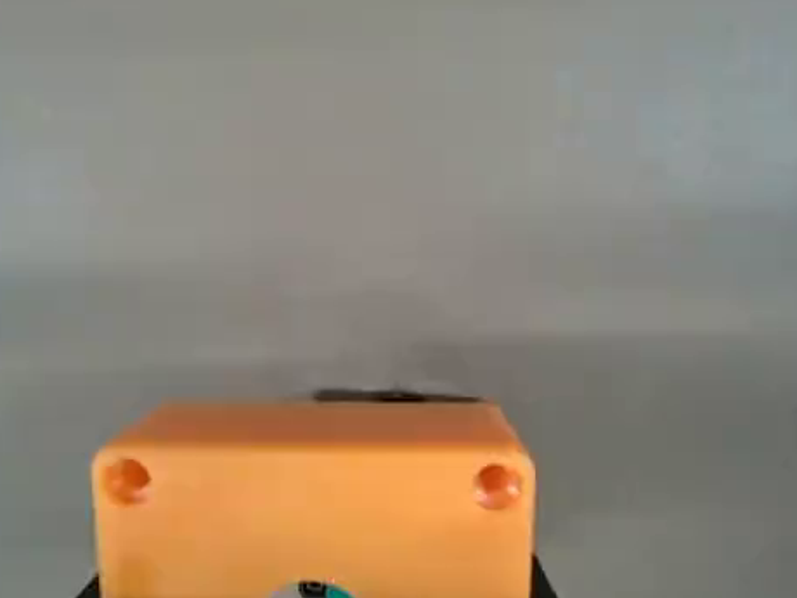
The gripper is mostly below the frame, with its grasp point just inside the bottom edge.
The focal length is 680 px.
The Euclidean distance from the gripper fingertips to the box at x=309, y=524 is 5 cm.
